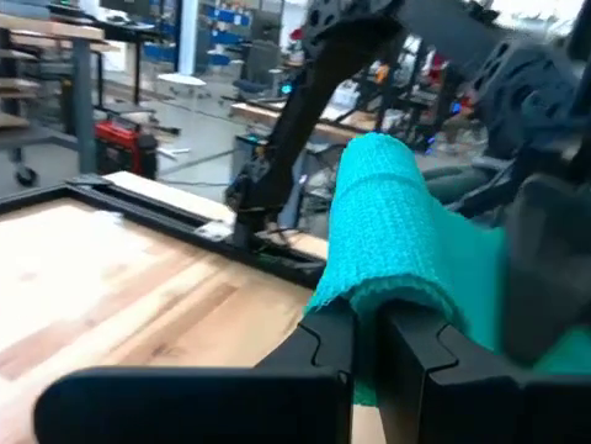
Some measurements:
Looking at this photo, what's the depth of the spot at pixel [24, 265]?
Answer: 550 mm from the camera.
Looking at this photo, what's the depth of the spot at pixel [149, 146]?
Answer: 2722 mm from the camera.
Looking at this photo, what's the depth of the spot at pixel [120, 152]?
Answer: 2687 mm from the camera.
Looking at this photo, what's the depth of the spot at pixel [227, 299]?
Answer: 557 mm from the camera.
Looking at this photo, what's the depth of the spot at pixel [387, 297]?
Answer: 84 mm from the camera.
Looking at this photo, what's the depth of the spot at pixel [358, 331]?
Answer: 81 mm from the camera.
